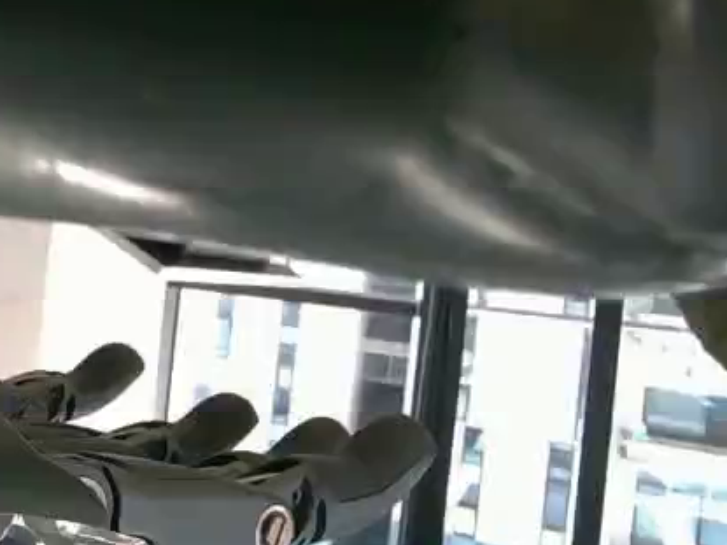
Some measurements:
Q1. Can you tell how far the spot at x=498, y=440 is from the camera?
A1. 3.68 m

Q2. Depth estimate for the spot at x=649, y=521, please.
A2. 3.52 m

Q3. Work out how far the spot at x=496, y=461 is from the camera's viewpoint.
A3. 3.68 m

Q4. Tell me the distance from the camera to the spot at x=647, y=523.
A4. 3.52 m

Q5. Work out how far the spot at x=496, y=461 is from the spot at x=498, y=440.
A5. 0.10 m

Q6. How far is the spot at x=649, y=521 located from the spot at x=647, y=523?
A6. 0.01 m

